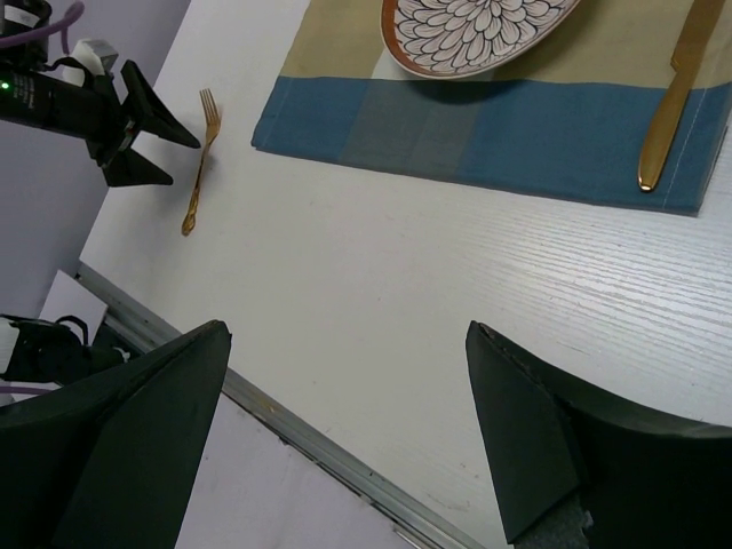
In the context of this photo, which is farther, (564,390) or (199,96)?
(199,96)

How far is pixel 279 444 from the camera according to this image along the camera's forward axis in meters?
0.431

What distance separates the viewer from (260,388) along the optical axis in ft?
1.532

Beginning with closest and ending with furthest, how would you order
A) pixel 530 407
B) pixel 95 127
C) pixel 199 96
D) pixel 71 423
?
pixel 71 423 → pixel 530 407 → pixel 95 127 → pixel 199 96

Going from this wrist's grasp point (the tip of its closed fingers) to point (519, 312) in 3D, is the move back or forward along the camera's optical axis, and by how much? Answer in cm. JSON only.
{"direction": "forward", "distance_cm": 19.5}

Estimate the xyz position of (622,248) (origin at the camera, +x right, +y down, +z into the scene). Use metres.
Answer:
(0.182, -0.023, 0.316)

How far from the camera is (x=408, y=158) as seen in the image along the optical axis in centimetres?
43.2

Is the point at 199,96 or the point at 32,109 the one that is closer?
the point at 32,109

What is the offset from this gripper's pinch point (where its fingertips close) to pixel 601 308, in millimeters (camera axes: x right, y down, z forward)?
(172, 2, 165)

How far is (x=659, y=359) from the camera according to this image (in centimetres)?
29.0

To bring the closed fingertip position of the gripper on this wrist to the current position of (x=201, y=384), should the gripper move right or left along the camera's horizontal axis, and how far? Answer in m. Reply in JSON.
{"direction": "left", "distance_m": 0.040}

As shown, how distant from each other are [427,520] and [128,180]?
51.5 centimetres

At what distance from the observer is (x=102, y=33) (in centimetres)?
72.0

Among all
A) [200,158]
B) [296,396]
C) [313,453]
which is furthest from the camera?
[200,158]

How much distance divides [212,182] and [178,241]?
0.093 meters

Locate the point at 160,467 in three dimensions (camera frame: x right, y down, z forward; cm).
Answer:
(-4.6, 4.2, 10.0)

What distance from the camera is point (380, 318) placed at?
0.410 metres

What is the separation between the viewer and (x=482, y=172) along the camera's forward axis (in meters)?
0.387

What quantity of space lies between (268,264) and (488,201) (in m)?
0.252

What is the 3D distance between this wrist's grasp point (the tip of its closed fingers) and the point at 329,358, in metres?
0.286

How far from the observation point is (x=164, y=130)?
527 millimetres

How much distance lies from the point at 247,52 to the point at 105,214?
35.7 cm

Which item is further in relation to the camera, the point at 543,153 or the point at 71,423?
the point at 543,153

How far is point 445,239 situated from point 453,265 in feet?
0.085

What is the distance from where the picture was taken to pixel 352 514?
0.373 m

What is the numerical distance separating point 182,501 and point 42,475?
2.22 inches

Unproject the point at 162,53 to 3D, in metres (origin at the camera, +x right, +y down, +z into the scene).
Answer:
(-0.365, -0.410, 0.796)
